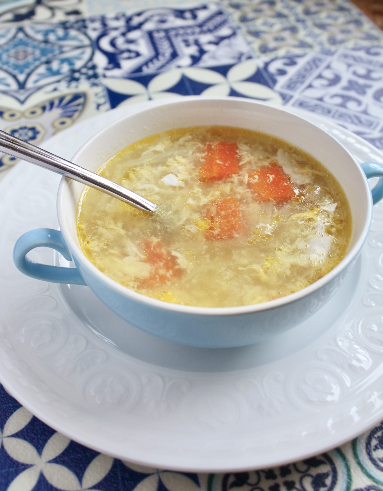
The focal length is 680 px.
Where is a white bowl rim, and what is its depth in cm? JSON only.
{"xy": [211, 309], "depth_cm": 22.0}
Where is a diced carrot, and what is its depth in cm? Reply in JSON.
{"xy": [270, 184], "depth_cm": 29.0}
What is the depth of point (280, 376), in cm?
23.7
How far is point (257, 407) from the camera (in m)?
0.230
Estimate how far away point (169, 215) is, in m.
0.277
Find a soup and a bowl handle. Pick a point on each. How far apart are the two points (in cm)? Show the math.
Soup: at (217, 218), depth: about 27.6 cm
Bowl handle: at (44, 268), depth: about 24.7 cm
Offset across the image: about 6.7 cm
Depth offset = 27.6 - 24.7 = 2.9 cm
Total distance = sqrt(offset across the image^2 + depth offset^2) = sqrt(6.7^2 + 2.9^2) = 7.3 cm
